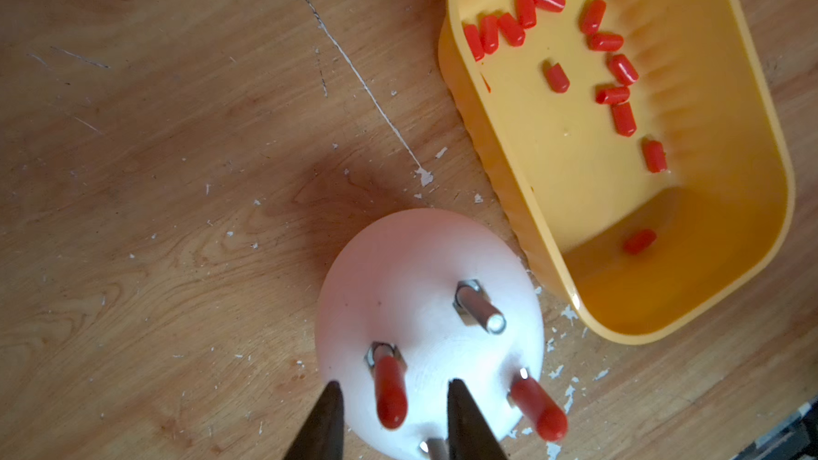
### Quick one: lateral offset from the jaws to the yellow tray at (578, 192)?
right 14.6 centimeters

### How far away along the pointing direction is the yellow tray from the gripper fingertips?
16.4 centimeters

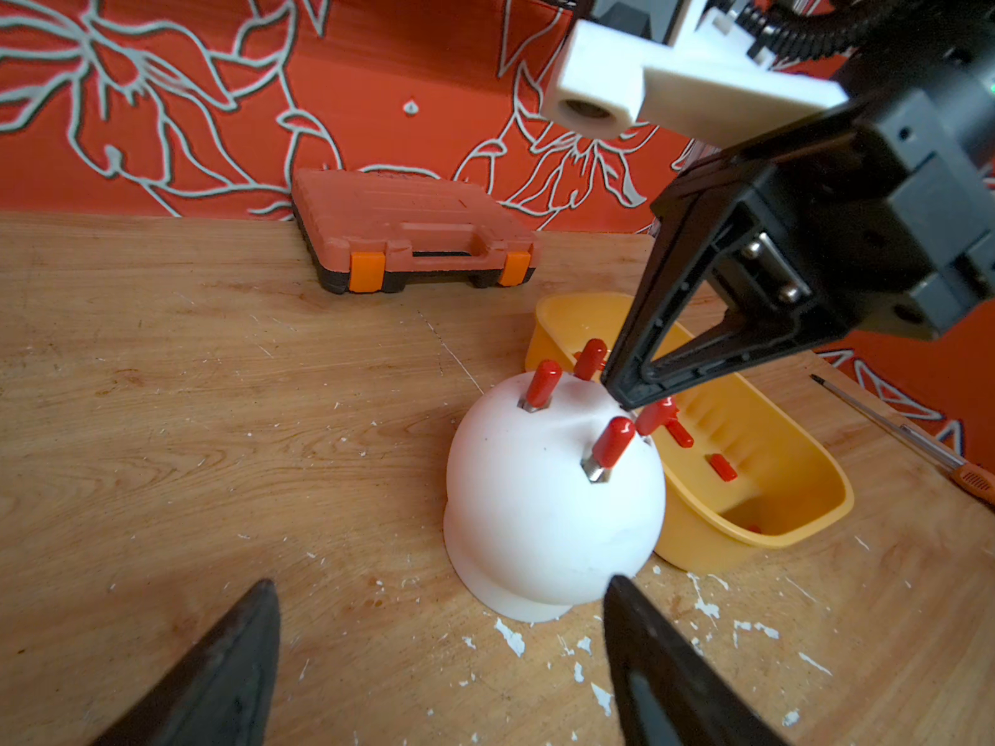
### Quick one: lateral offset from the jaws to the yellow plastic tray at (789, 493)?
right 27.6 centimeters

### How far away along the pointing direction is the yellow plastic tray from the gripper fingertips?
18.6 centimeters

